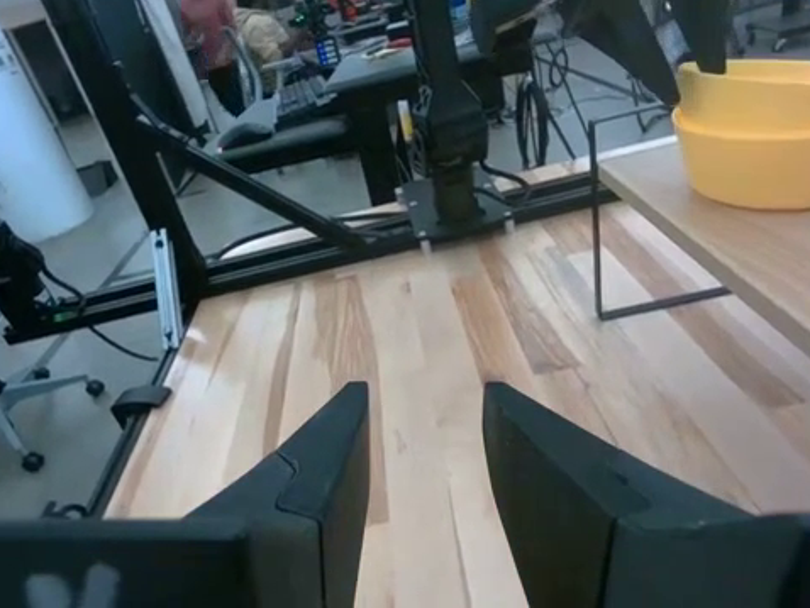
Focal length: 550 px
With the gripper at the image centre, which of its sides is less likely to bump the top yellow bowl seen at (775, 97), right or left?
A. right
B. left
Answer: B.
Tapping the top yellow bowl seen at (775, 97) on its right edge sends it which way, away from the centre or toward the centre of the image?
A. toward the centre
B. away from the centre
Answer: A.
